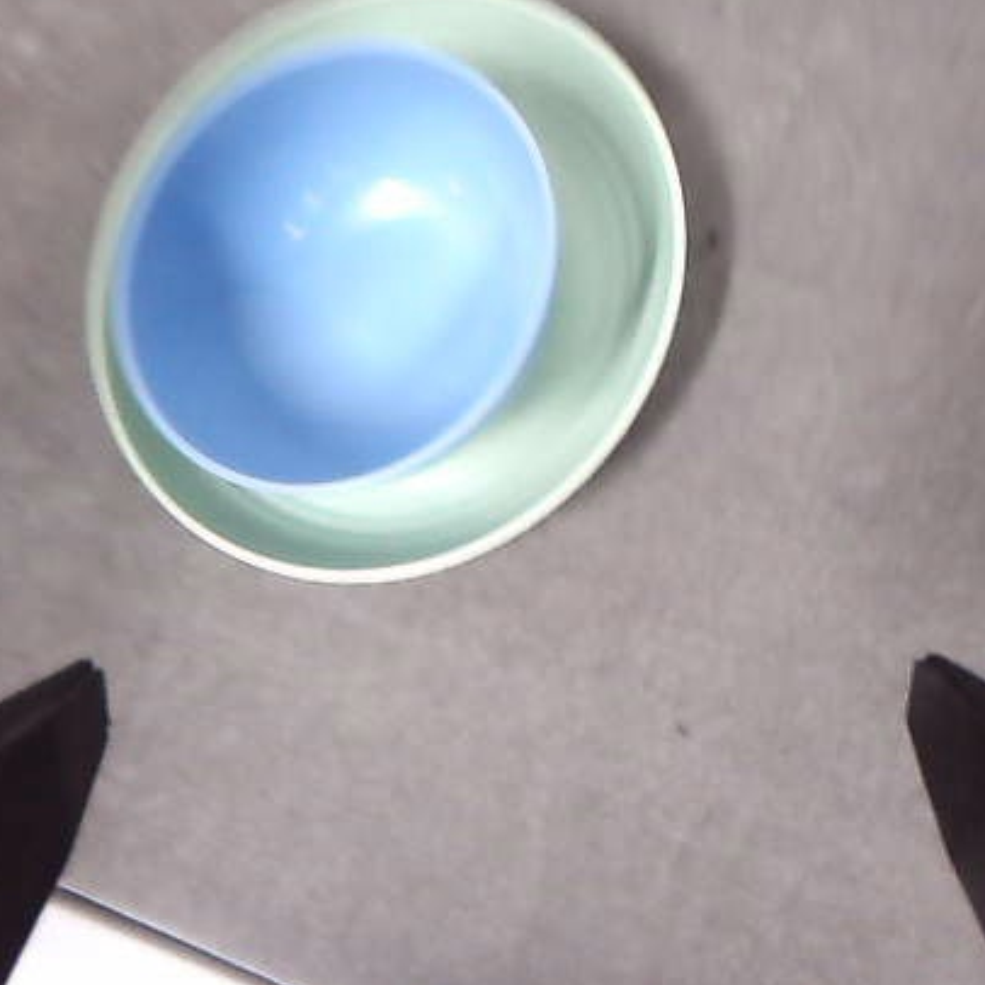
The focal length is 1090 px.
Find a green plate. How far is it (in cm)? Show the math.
Pixel: (416, 525)
Endpoints: (163, 501), (612, 52)
Span in pixels = sqrt((612 - 163)^2 + (501 - 52)^2) = 635 px
Actual span ≈ 19.9 cm
Depth = focal length * actual span / span in pixels = 1090 * 19.9 / 635 = 34.2 cm
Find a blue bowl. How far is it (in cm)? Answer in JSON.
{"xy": [338, 253], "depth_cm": 37.4}
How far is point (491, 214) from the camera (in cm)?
36.4
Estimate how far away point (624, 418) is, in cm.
31.5
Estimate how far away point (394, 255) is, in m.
0.370
